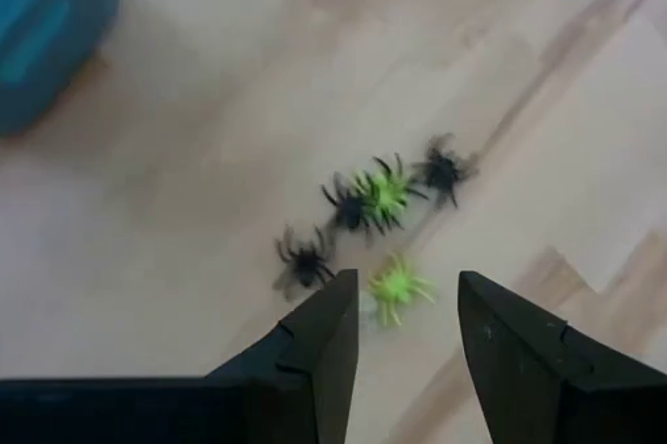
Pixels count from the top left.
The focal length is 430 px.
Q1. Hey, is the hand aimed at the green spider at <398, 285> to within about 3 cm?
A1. No.

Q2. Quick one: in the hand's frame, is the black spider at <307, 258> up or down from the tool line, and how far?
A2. 2.6 cm down.

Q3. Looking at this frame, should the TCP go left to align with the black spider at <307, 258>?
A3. Yes.

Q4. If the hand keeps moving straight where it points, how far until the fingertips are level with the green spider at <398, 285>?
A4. 7.7 cm.

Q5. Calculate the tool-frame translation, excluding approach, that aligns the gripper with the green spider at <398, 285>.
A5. 0.2 cm right, 4.2 cm down.

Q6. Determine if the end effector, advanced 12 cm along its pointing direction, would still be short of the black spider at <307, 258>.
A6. No.

